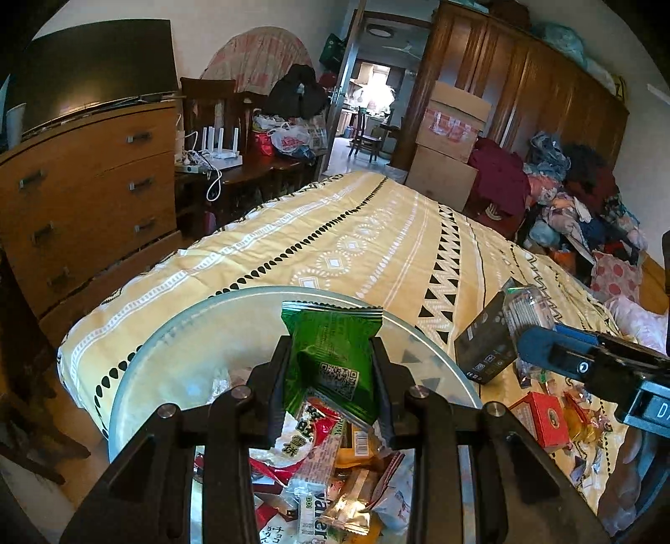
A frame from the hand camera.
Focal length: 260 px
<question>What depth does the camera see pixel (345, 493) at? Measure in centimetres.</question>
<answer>15.9 cm</answer>
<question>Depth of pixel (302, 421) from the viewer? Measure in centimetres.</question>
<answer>19.6 cm</answer>
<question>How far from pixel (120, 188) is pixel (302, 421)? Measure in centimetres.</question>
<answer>95.4 cm</answer>
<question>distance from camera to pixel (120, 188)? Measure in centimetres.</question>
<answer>63.1 cm</answer>
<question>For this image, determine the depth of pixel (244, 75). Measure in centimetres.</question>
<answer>121.4 cm</answer>
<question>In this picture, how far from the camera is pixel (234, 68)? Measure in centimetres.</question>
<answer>111.0 cm</answer>
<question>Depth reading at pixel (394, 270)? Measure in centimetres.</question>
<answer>60.6 cm</answer>
